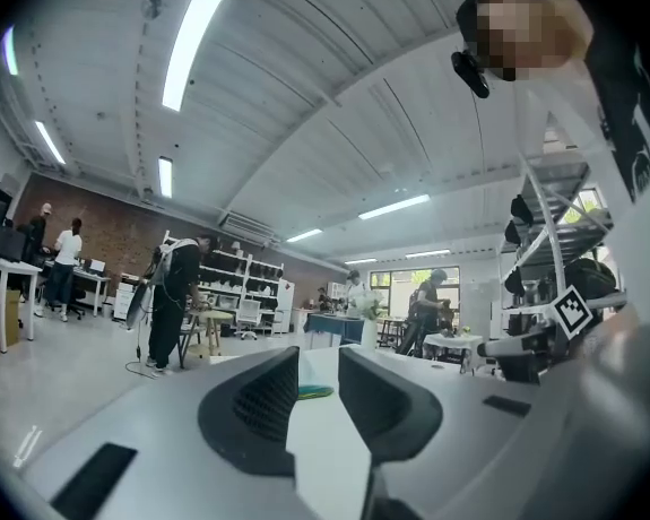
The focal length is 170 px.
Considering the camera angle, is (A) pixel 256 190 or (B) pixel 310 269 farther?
(B) pixel 310 269

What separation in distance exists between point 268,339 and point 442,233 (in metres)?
5.01

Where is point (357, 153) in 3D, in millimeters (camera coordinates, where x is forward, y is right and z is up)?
(2050, 435, 1415)

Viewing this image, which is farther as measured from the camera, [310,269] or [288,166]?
[310,269]

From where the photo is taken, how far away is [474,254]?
440.7 centimetres

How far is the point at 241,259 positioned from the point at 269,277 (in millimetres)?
908

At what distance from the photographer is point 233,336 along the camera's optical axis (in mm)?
3277

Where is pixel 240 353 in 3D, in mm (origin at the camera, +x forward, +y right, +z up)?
(2437, -1408, -1548)

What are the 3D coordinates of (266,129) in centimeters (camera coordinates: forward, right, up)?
(174.3, -70.2, 159.9)

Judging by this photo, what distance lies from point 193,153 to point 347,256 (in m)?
4.50

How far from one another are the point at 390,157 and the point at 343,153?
63.7 cm

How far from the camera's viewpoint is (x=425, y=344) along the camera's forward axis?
220.9 centimetres

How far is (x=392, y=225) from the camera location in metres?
3.90

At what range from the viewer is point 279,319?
442.0 cm

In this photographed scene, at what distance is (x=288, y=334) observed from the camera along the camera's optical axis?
14.778 feet

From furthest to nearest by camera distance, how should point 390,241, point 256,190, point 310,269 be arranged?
point 310,269 → point 390,241 → point 256,190

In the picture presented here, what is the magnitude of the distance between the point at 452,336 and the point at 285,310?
398.4cm

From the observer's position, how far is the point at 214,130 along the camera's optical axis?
167.1cm

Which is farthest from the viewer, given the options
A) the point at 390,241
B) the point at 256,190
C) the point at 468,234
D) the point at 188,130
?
the point at 390,241

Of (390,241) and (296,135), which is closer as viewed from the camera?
(296,135)

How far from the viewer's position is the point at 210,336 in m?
1.53

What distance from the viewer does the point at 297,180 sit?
2.69 metres

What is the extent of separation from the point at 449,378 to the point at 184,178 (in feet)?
13.79
